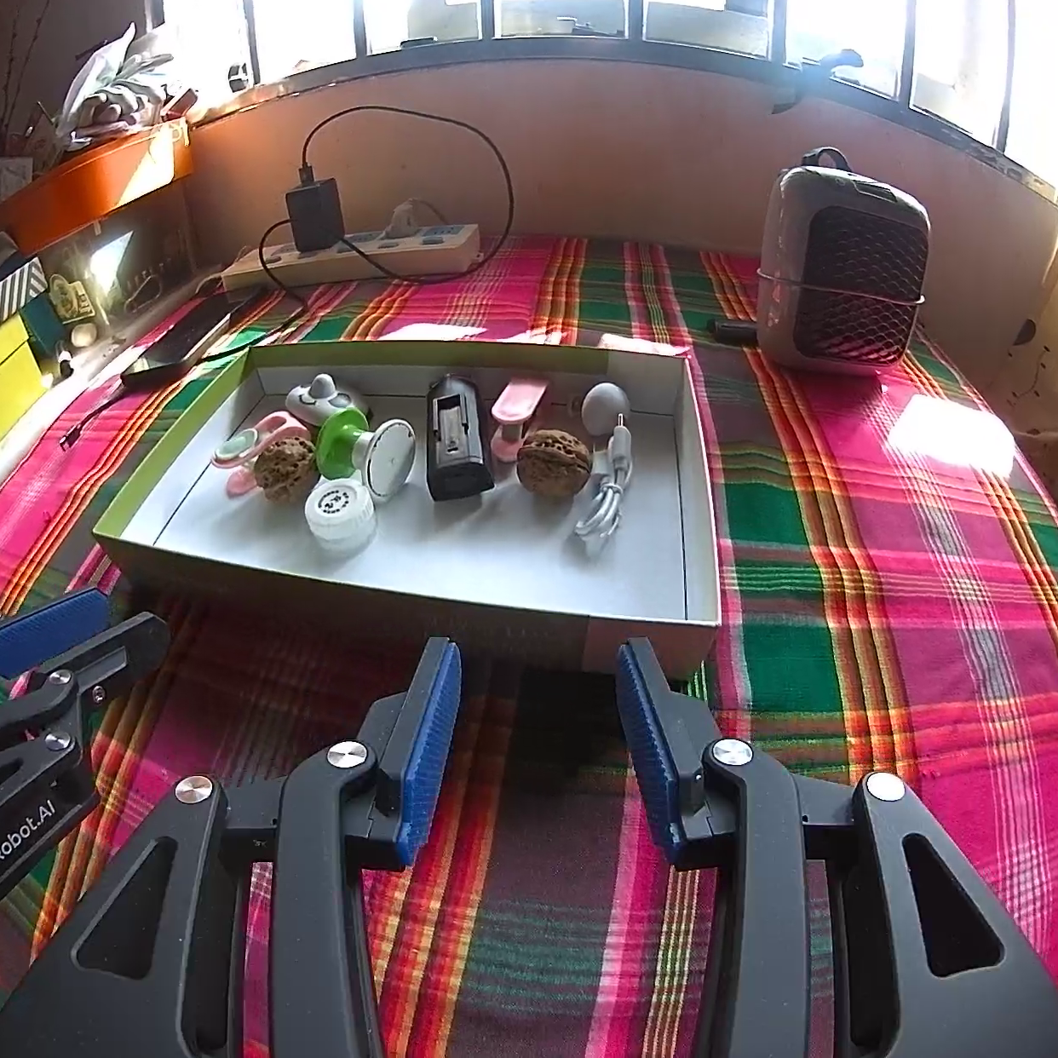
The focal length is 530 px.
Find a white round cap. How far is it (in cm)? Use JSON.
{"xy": [340, 514], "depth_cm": 18.8}
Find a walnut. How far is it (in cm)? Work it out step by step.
Location: (553, 460)
Endpoints: (518, 455), (589, 472)
Size in the image = √((589 - 518)² + (472 - 455)²) = 73 px
True size ≈ 2.9 cm
Depth = focal length · true size / size in the image = 530 · 2.9 / 73 = 21.1 cm
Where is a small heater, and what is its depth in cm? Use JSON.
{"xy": [846, 240], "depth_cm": 22.4}
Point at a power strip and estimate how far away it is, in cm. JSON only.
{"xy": [449, 248], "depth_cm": 39.0}
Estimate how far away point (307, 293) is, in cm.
40.5
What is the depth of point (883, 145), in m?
0.325
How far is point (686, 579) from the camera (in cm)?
18.8
